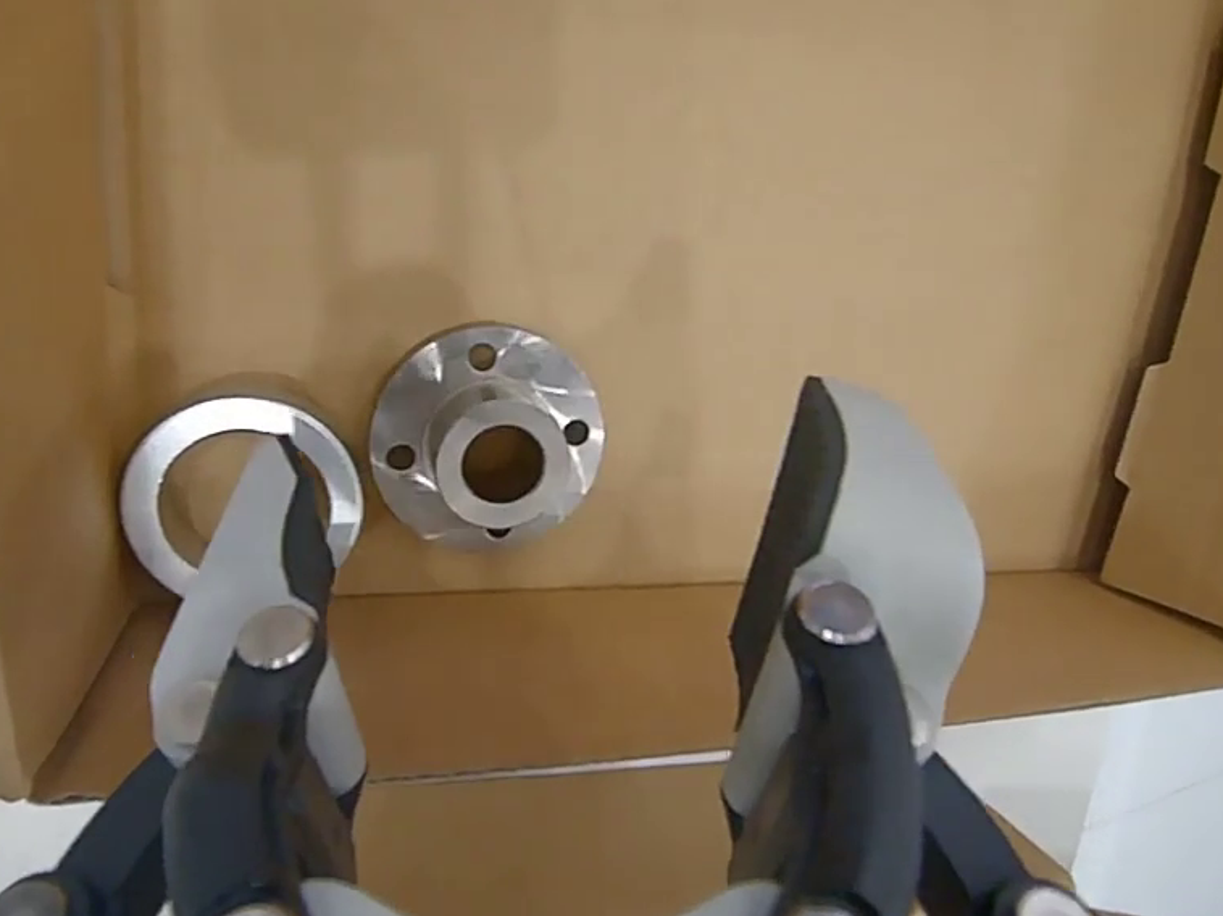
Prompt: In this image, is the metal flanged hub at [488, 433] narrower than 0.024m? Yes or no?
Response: no

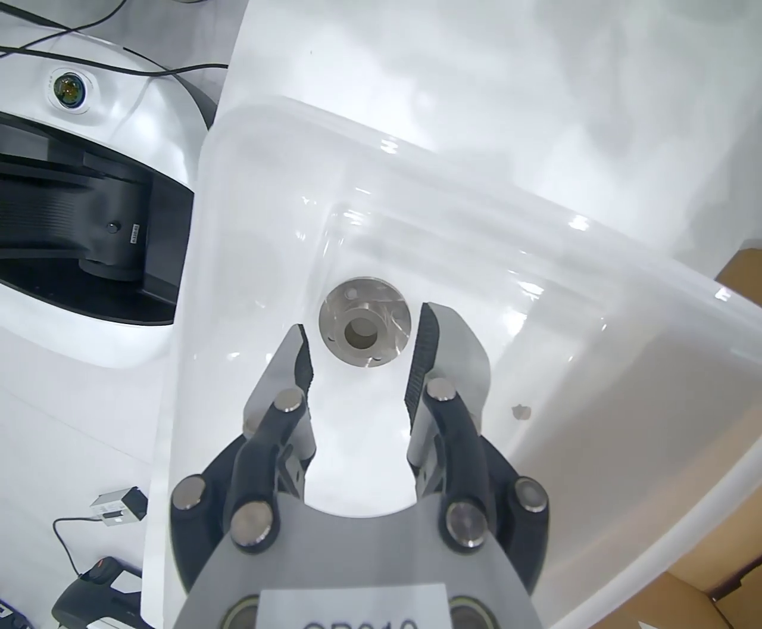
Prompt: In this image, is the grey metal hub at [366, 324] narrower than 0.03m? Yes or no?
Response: no

